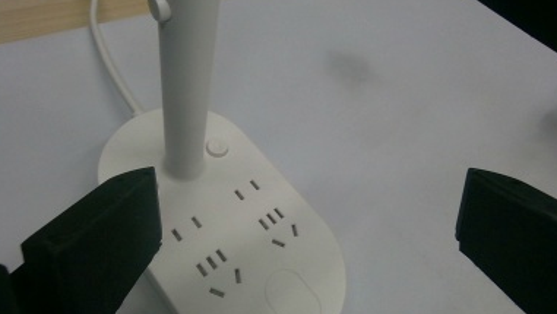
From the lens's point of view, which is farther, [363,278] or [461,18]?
[461,18]

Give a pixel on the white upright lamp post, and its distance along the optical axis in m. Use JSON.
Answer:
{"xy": [187, 70], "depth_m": 0.128}

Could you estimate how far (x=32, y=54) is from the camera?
0.841ft

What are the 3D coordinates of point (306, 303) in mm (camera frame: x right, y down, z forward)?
(15, 79, 171)

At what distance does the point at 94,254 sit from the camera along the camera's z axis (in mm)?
63

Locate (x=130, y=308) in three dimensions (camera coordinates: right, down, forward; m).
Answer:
(-0.082, 0.085, 0.175)

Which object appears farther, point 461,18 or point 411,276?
point 461,18

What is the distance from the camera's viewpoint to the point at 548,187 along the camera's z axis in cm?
32.4

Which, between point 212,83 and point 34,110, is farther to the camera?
point 212,83

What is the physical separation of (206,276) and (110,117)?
0.494 feet

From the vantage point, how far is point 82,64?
263 millimetres

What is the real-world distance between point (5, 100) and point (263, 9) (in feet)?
0.885

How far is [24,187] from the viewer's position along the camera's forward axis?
19.8 centimetres

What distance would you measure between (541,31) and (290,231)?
28.48 inches

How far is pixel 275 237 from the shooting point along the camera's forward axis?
188 millimetres

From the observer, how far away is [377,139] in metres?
0.300

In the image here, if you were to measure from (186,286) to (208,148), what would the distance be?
87 millimetres

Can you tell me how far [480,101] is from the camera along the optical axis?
1.249 feet
